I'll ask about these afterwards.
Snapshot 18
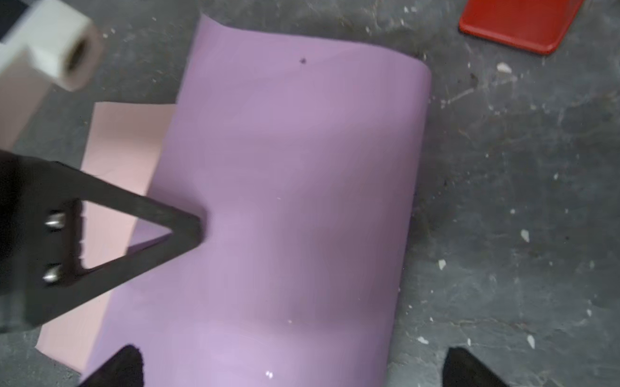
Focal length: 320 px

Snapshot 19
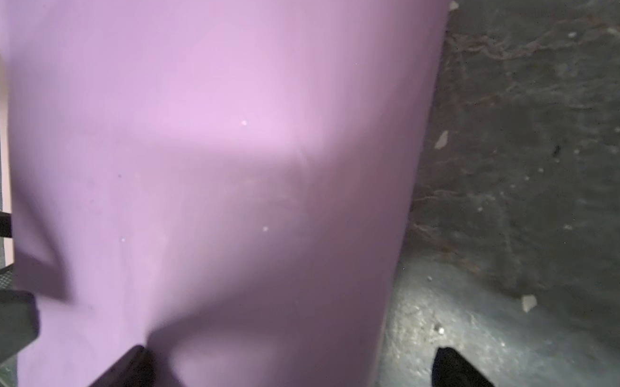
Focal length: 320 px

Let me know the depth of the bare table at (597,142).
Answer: Close to 4.1 in.
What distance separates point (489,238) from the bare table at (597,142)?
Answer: I'd say 1.7 in.
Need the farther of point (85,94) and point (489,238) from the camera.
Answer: Point (489,238) is deeper.
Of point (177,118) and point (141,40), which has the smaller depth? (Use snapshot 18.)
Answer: Point (177,118) is nearer.
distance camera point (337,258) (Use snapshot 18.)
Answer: I'd say 6.4 in.
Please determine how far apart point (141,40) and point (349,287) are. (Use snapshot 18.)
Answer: About 14.6 in, straight-line.
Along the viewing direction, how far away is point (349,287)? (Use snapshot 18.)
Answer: Somewhere near 6.4 in.
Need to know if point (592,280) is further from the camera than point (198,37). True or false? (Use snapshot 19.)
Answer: true
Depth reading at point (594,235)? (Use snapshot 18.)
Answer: Estimated at 7.5 in.
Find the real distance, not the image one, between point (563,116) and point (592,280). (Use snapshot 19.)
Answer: That's roughly 2.0 in.
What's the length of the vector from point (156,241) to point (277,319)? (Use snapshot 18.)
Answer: 2.8 in or so.
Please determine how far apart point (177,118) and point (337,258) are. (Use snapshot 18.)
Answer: It's about 4.8 in.
